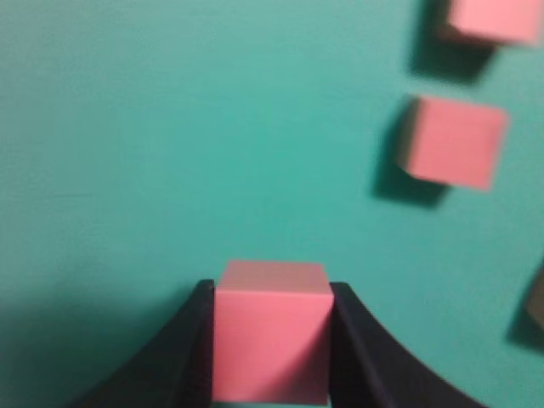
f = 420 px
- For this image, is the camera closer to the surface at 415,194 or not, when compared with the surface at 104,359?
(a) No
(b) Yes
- (b)
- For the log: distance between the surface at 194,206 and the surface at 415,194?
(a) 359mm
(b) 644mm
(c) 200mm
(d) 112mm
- (d)
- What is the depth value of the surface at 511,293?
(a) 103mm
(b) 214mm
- (b)
